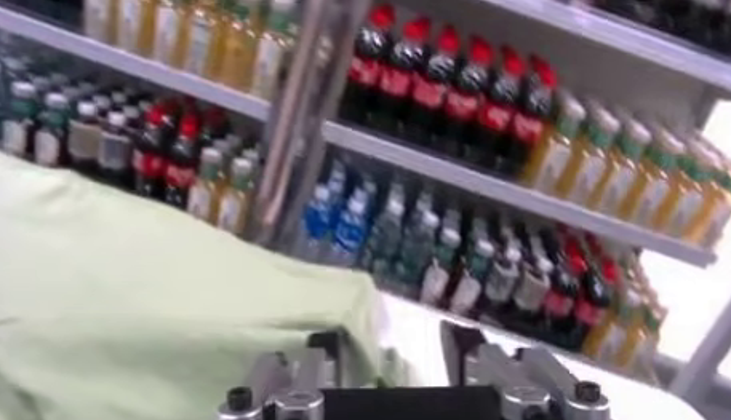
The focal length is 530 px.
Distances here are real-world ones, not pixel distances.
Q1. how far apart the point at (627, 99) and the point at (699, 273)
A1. Around 61.9cm, point to point.

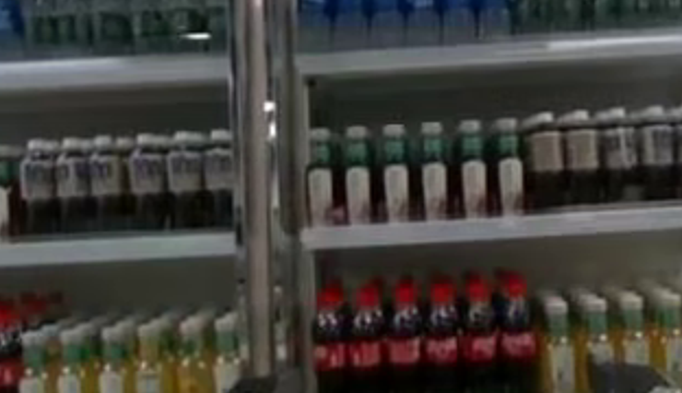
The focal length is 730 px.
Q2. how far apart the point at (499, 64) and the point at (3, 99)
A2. Around 102.0cm, point to point.

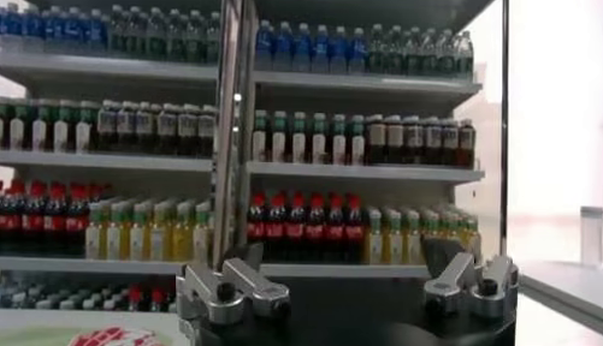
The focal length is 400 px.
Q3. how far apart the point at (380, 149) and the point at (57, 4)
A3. Around 153.9cm, point to point.

